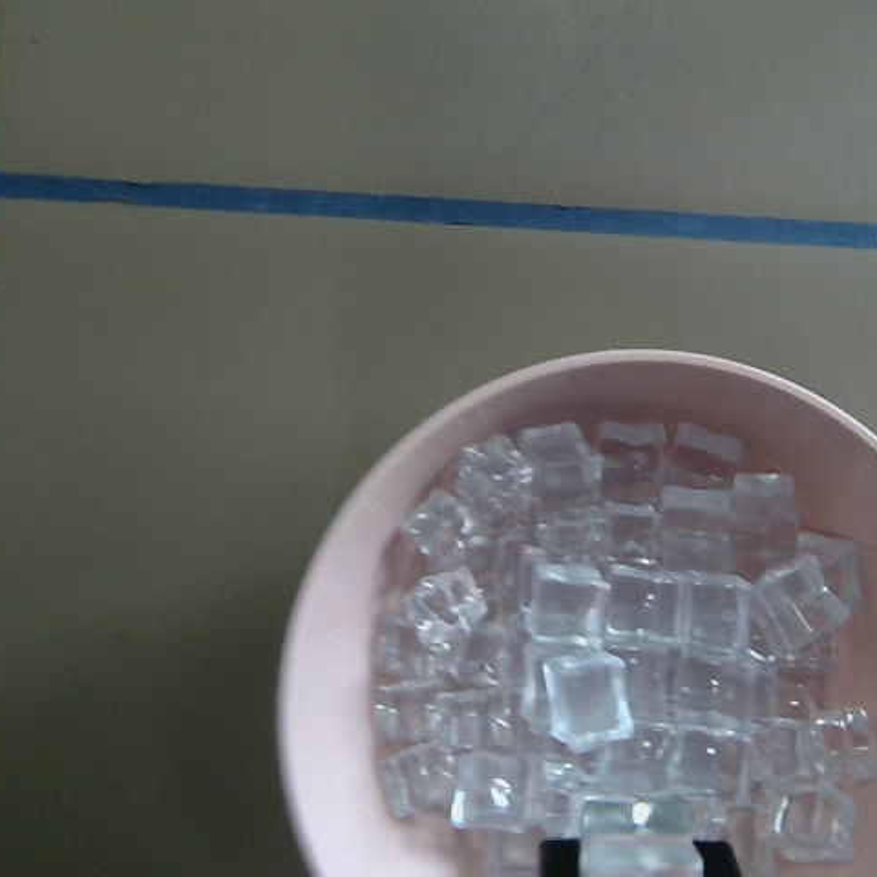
To grasp the ice at (583, 684), what opening width is needed?
Answer:
2.4cm or so.
What's the z-distance of the ice at (583, 684) from the camera?
Answer:
It's 27.4cm away.
